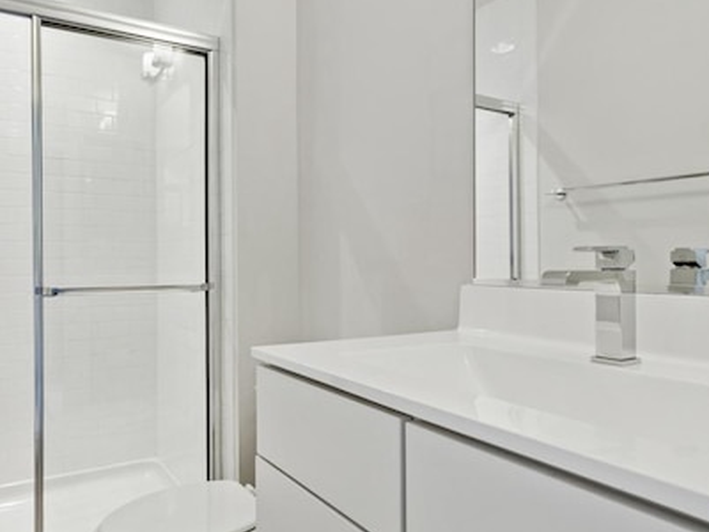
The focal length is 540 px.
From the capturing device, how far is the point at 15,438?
2129mm

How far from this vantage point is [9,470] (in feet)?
6.85

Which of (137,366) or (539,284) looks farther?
(137,366)

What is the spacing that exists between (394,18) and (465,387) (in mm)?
957

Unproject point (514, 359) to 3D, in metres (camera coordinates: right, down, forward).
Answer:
(0.26, 0.15, 0.95)

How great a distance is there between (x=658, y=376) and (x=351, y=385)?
411mm

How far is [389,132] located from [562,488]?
108 centimetres

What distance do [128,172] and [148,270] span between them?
357mm

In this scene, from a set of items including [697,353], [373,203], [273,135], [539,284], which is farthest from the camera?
[273,135]

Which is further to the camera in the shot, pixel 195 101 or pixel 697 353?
pixel 195 101

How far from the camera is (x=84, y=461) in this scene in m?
1.84

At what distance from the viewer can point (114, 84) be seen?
1774mm

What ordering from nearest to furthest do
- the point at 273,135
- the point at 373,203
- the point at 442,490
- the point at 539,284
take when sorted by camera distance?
the point at 442,490, the point at 539,284, the point at 373,203, the point at 273,135

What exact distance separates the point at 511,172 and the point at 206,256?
1091 mm

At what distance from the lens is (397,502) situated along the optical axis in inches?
25.6

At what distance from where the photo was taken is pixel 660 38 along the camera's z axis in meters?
0.93

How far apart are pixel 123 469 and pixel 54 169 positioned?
44.1 inches

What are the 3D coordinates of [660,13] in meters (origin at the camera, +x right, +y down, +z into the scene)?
(0.48, -0.40, 0.93)

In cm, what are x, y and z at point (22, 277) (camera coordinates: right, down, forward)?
(-142, 5, 216)

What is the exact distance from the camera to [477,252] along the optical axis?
4.07 ft

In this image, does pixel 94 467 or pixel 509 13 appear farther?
pixel 94 467

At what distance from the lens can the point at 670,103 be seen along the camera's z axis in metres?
0.92

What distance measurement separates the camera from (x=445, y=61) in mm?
1279
